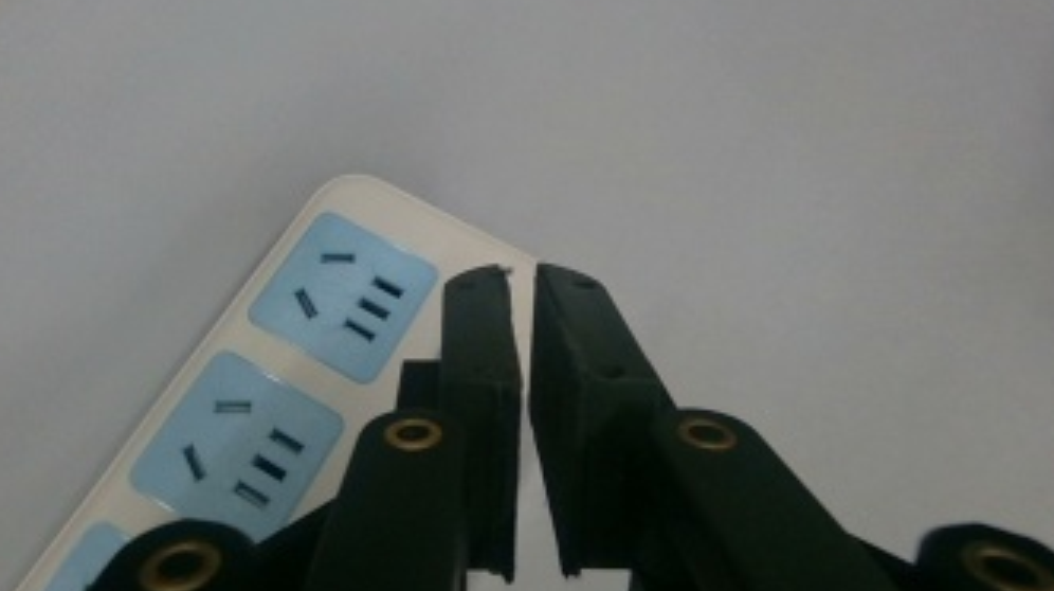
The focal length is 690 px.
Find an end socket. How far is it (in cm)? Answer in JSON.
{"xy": [344, 293], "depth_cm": 16.3}
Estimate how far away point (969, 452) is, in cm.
18.7
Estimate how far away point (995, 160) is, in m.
0.231
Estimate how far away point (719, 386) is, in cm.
19.0
